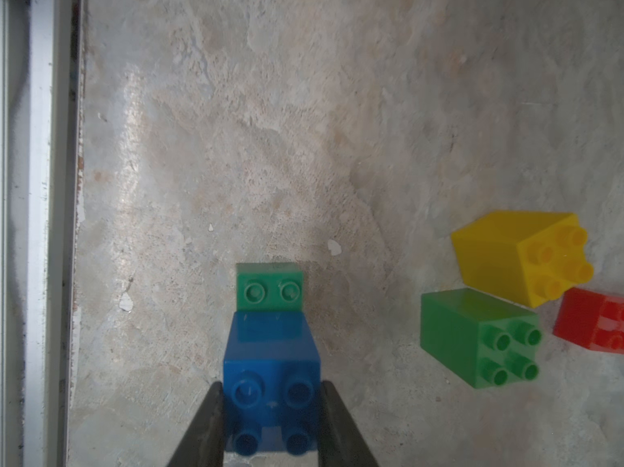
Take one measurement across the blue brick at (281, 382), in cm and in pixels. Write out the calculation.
Actual span ~ 3.0 cm
Edges: (223, 383), (319, 382)
Apparent span = sqrt((319 - 223)**2 + (383 - 382)**2) = 96 px
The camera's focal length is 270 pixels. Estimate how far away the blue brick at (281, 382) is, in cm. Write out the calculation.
Depth = focal length * actual span / apparent span = 270 * 3.0 / 96 = 8.4 cm
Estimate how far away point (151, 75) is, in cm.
12.5
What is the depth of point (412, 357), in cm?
16.6
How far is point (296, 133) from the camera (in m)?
0.137
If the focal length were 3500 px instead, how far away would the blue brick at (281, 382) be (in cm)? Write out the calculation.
Depth = focal length * actual span / apparent span = 3500 * 3.0 / 96 = 109.4 cm
